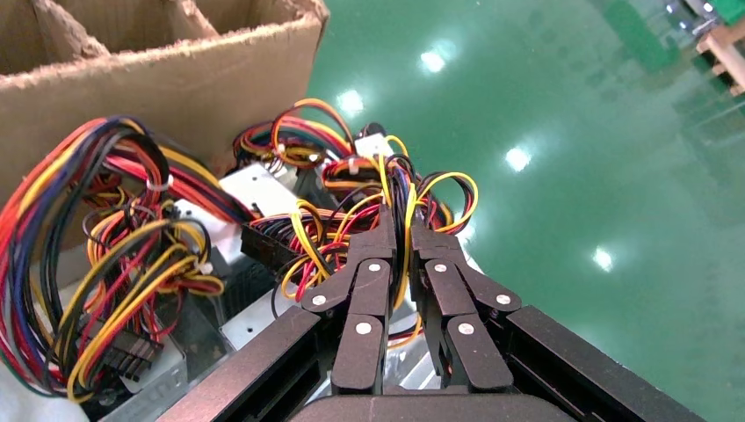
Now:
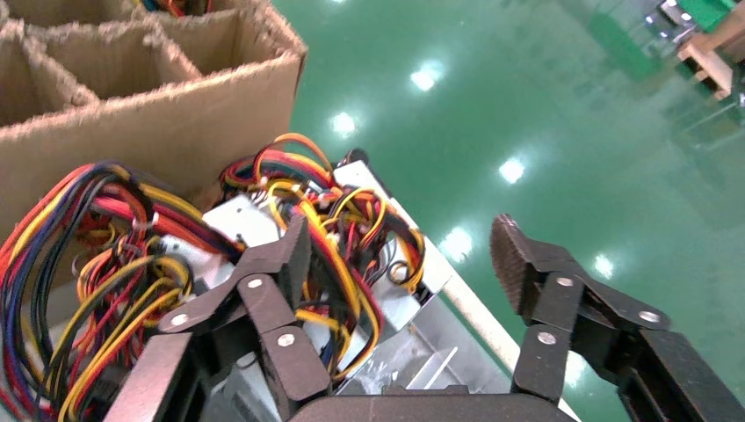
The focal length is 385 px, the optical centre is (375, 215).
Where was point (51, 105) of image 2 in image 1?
[58, 56]
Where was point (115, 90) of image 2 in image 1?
[126, 45]
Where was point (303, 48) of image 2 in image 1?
[325, 12]
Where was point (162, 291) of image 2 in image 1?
[176, 258]
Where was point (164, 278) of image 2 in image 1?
[178, 244]
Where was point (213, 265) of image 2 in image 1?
[227, 233]
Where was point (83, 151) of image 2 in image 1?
[92, 106]
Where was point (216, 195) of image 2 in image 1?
[228, 163]
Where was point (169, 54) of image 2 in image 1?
[185, 9]
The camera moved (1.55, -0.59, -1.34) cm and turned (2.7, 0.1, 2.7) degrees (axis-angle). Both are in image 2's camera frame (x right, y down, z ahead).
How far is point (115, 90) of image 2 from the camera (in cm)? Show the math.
Same point in image 1: (126, 45)
Lens distortion: small
Without the rotation = (126, 45) rotated by (-2.7, -0.1, -2.7) degrees = (123, 78)
Shift in y = 78 - 90 = -12 px
Pixels from centre = 78 - 215 = -137 px
Depth = (focal length * move down - pixels from centre * move ahead) / shift = (385 * (-0.59) - (-137) * (-1.34)) / (-12) = (-227.15 - 183.58) / (-12) = -410.73 / (-12) = 34.2 cm
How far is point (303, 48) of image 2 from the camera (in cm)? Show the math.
Same point in image 1: (325, 12)
Lens distortion: small
Without the rotation = (325, 12) rotated by (-2.7, -0.1, -2.7) degrees = (317, 37)
Shift in x = 317 - 303 = 14 px
Pixels from centre = 317 - 375 = -58 px
Depth = (focal length * move right - pixels from centre * move ahead) / shift = (385 * 1.55 - (-58) * (-1.34)) / 14 = (596.75 - 77.72) / 14 = 519.03 / 14 = 37.1 cm
